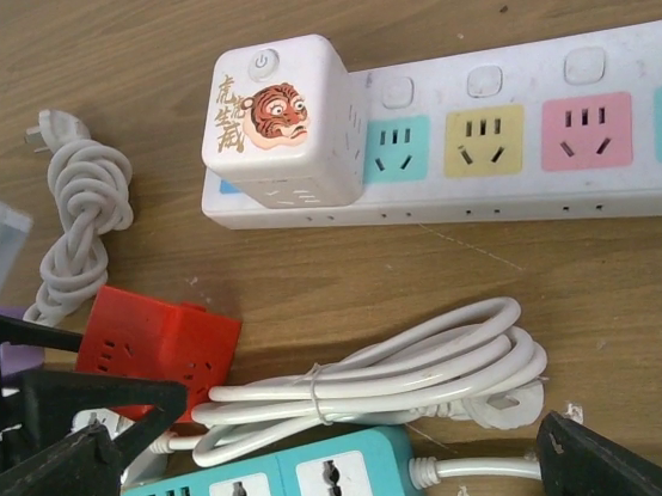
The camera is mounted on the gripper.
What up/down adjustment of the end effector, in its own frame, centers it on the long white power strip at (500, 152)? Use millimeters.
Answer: up: 34 mm
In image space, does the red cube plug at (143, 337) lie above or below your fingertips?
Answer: above
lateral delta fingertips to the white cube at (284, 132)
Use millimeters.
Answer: left: 17 mm
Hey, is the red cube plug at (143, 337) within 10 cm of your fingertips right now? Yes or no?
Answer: no
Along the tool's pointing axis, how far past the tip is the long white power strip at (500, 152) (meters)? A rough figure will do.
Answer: around 0.14 m
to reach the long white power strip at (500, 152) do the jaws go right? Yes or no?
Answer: yes
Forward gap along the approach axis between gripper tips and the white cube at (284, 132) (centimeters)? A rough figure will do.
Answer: around 12 cm
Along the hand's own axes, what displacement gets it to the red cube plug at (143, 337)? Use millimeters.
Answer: left: 91 mm, then down: 51 mm, then forward: 124 mm
